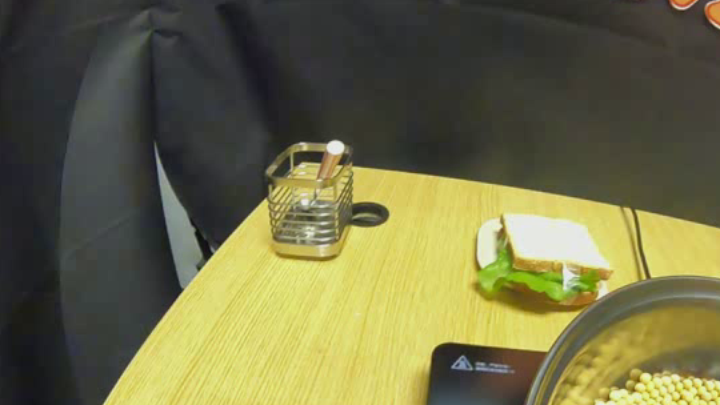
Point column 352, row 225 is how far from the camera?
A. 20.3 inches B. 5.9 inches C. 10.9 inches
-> A.
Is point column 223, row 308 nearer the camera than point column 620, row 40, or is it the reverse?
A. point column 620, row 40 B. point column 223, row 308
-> B.
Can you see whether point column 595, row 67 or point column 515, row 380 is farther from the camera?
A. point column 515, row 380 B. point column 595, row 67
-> B.
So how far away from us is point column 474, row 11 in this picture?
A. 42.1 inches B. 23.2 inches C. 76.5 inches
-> B.
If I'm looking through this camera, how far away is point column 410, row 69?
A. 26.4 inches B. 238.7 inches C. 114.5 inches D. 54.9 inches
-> A.
